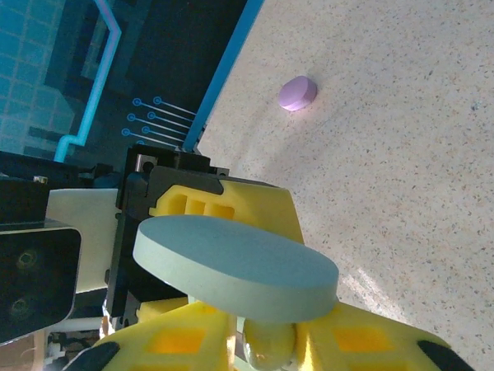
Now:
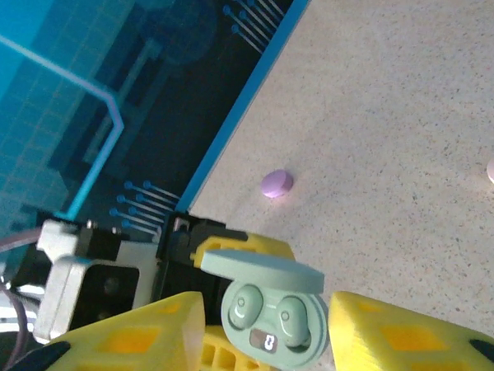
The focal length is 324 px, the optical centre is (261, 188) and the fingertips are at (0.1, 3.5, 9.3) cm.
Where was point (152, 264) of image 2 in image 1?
[110, 215]
